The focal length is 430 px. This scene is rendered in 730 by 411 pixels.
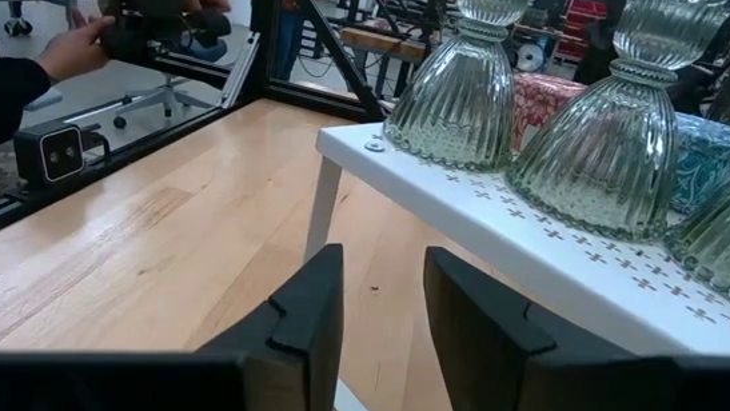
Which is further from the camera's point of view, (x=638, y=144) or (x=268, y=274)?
(x=268, y=274)

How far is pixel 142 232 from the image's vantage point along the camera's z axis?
0.358 metres

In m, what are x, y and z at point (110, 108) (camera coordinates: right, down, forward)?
(-1.655, -0.627, 2.707)

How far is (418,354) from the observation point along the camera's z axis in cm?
30.8

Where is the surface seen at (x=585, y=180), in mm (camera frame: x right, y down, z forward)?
(83, -9, 165)

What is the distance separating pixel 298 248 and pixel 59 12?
4.222 metres

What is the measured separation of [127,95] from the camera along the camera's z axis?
9.738ft

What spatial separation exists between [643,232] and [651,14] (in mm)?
79

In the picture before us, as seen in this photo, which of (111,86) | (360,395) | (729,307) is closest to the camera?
(729,307)

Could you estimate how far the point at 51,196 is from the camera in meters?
0.369

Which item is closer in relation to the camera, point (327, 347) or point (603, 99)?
point (327, 347)

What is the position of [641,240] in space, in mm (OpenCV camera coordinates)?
(104, 13, 166)

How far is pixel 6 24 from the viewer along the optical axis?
333.0 centimetres

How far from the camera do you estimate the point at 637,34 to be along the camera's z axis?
0.526ft

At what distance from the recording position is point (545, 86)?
0.218 meters

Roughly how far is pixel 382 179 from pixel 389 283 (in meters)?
0.203

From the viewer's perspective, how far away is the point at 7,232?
0.323 metres

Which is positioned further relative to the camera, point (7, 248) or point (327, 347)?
point (7, 248)

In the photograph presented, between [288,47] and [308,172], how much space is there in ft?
1.157

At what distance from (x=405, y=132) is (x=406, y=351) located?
0.568 feet

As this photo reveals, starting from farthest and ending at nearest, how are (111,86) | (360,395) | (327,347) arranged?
(111,86)
(360,395)
(327,347)

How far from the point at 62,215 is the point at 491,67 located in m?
0.360

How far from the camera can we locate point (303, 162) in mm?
554
